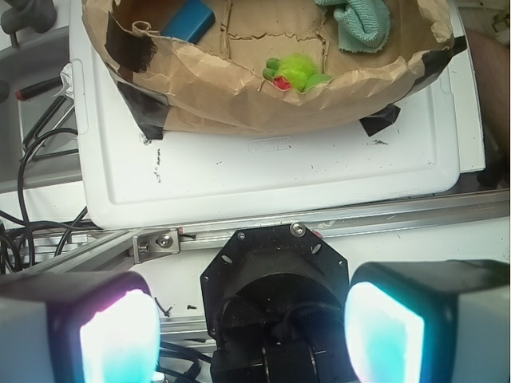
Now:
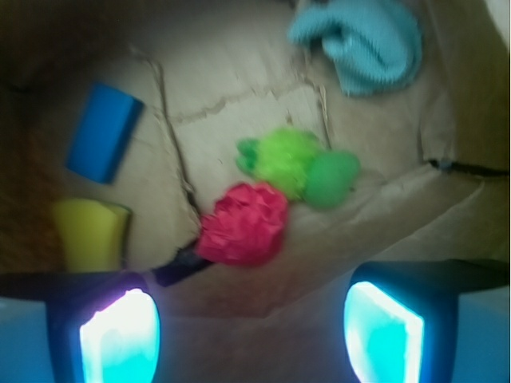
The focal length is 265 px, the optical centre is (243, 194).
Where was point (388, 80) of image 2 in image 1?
[365, 38]
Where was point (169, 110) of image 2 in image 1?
[229, 29]
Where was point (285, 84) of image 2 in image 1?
[305, 34]
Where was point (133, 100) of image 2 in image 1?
[212, 13]
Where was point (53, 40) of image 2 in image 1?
out of view
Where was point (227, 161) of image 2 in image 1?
[258, 70]
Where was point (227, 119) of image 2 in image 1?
[264, 45]
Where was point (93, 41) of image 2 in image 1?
out of view
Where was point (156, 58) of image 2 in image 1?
out of view
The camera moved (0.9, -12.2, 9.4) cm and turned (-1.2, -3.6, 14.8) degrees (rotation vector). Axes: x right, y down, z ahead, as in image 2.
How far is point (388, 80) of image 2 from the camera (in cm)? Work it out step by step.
Same point in image 1: (365, 38)
Lens distortion: too large to triangulate
Depth ≈ 14.9 cm
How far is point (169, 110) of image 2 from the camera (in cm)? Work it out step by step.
Same point in image 1: (229, 29)
Lens distortion: too large to triangulate
Depth ≈ 19.0 cm
